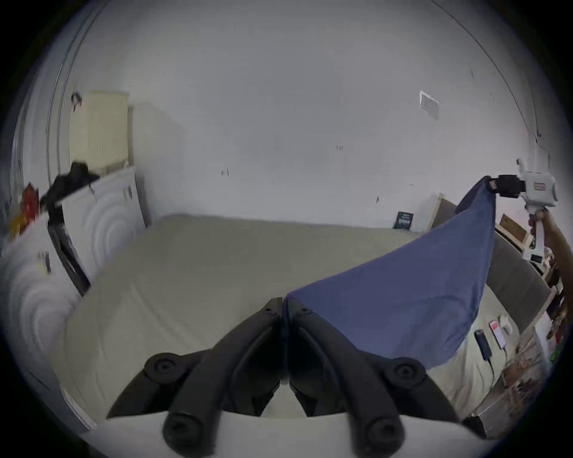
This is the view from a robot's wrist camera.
Which one is more in the foreground, the spot at column 346, row 137 or the spot at column 359, row 197? Use a full sentence.
Answer: Between the spot at column 346, row 137 and the spot at column 359, row 197, the one closer to the camera is the spot at column 346, row 137.
I want the one farther from the camera, the spot at column 185, row 229 or the spot at column 282, row 296. Use a full sentence.
Answer: Between the spot at column 185, row 229 and the spot at column 282, row 296, the greater distance from the camera belongs to the spot at column 185, row 229.
Distance of the spot at column 312, row 234 from the lens in centimeters? Use a full sentence.
Answer: The distance from the camera to the spot at column 312, row 234 is 90.6 cm.
